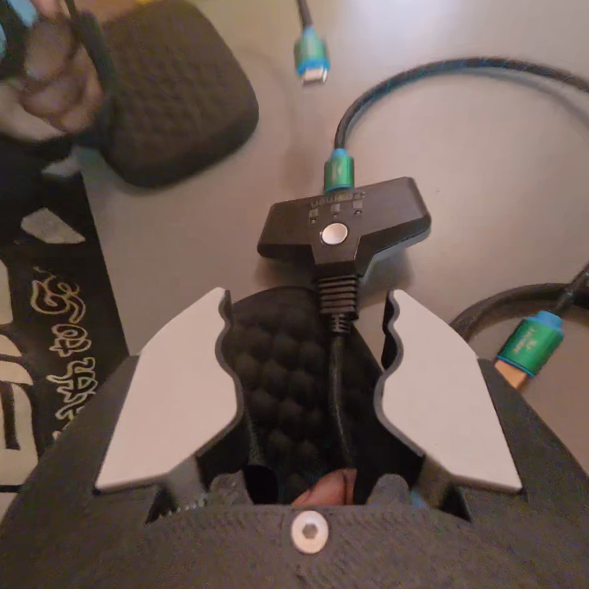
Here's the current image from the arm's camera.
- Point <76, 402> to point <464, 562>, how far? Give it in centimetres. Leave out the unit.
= 27.4
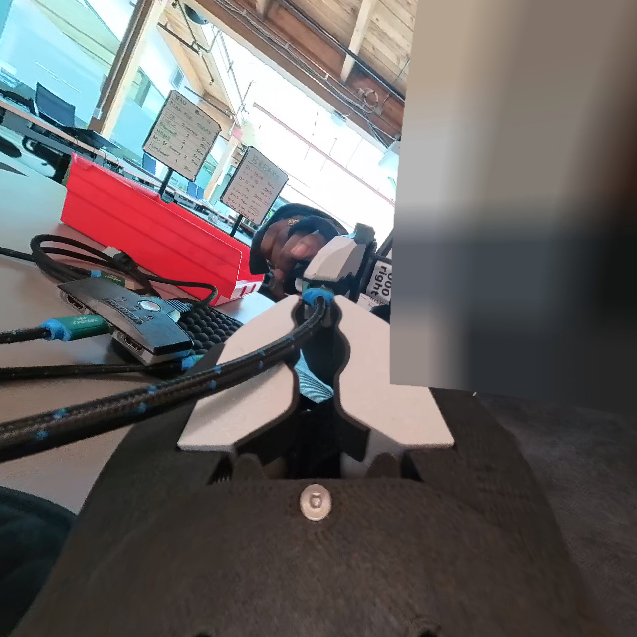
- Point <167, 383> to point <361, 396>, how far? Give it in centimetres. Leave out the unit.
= 4.9
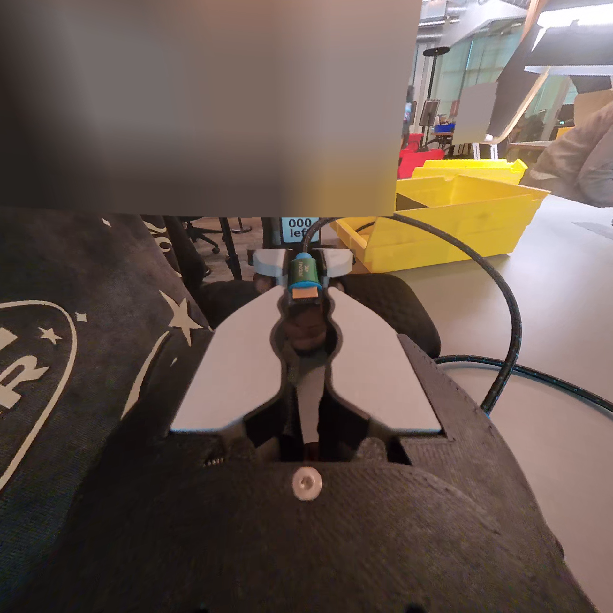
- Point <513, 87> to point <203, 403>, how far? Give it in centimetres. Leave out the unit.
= 139.2
